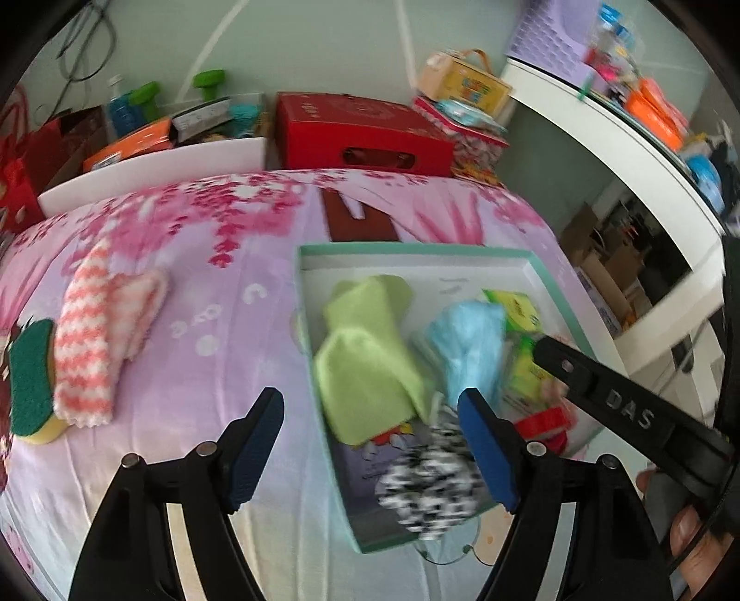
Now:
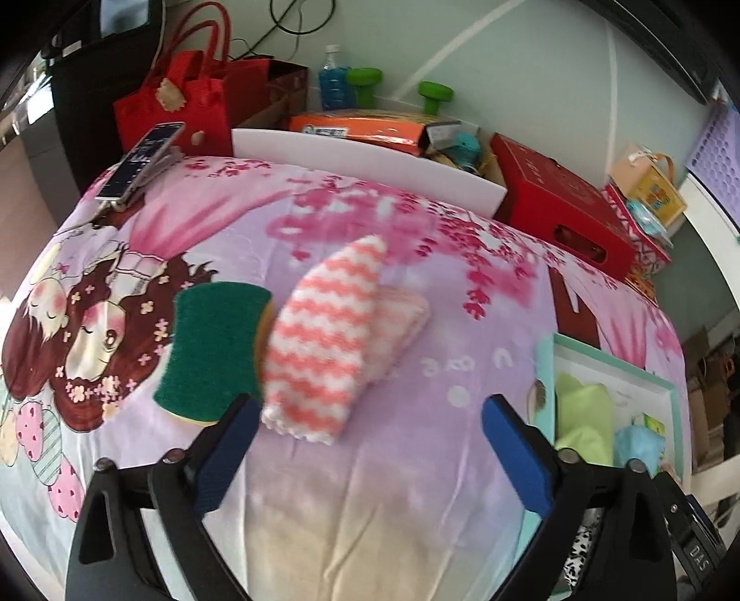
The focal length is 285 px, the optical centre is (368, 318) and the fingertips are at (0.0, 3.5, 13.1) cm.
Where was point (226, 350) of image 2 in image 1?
[34, 374]
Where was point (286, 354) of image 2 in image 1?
[63, 360]
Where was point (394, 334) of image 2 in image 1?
[130, 311]
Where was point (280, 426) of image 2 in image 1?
[69, 417]
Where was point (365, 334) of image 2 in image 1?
[102, 321]
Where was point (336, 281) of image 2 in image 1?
[79, 288]
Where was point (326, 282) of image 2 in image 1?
[74, 293]
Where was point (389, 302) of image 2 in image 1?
[126, 286]
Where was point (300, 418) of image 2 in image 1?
[81, 407]
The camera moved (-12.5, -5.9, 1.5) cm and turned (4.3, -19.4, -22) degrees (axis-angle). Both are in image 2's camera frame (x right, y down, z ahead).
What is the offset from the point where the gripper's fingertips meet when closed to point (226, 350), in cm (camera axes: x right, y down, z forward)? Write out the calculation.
Same point in image 1: (34, 374)
Lens distortion: too large to triangulate
Depth by eye ≈ 16.0 cm
Right of the camera ≈ -8.8 cm
Down from the camera ≈ 2.0 cm
From the fingertips = (right, down, depth) - fingertips = (-8.8, 2.0, 16.0) - (0.0, 3.5, 13.1) = (-8.8, -1.5, 2.9) cm
Would the fingertips close on that exact spot? no
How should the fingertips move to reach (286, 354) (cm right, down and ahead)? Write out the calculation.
Same point in image 1: (63, 360)
Lens distortion: too large to triangulate
Depth by eye ≈ 17.2 cm
Right of the camera ≈ -5.2 cm
Down from the camera ≈ 2.2 cm
From the fingertips = (right, down, depth) - fingertips = (-5.2, 2.2, 17.2) - (0.0, 3.5, 13.1) = (-5.2, -1.3, 4.1) cm
Would the fingertips close on that exact spot? no
